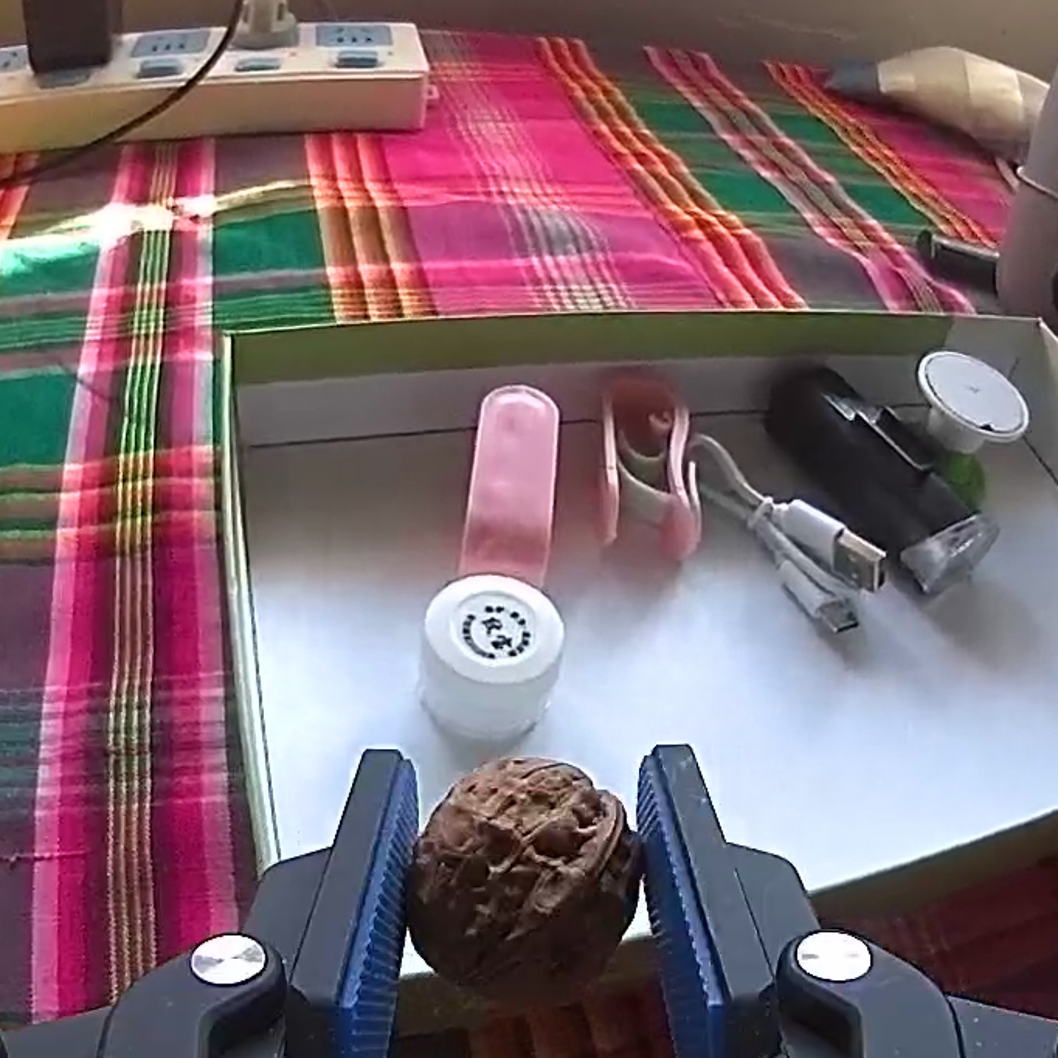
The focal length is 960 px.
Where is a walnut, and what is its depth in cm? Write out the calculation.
Location: (526, 867)
Edges: (424, 830), (624, 930)
Size in the image = √((624 - 424)² + (930 - 830)²) = 224 px
Physical size ≈ 2.6 cm
Depth = focal length × physical size / size in the image = 960 × 2.6 / 224 = 11.1 cm
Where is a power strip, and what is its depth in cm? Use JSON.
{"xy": [346, 75], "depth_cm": 34.7}
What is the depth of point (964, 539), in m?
0.213
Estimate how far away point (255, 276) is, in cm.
28.1
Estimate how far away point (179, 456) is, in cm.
22.4
